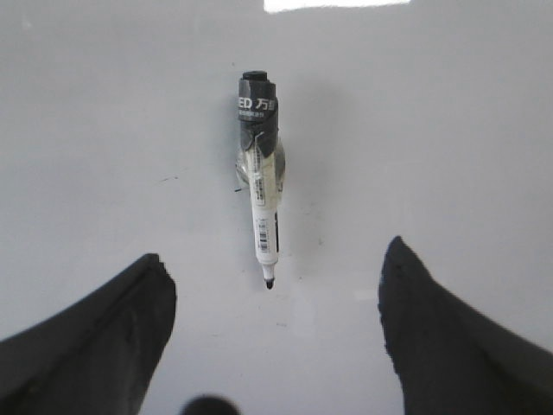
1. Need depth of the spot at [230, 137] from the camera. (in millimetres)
It's about 250 mm away.
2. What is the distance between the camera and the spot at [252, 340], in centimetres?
It's 30.8 cm away.
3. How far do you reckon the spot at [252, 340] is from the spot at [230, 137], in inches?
6.0 in
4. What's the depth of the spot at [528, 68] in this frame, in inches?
Looks like 9.8 in.
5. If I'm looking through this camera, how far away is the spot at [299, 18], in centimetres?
I'd say 22.8 cm.
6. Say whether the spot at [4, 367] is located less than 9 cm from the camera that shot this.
yes
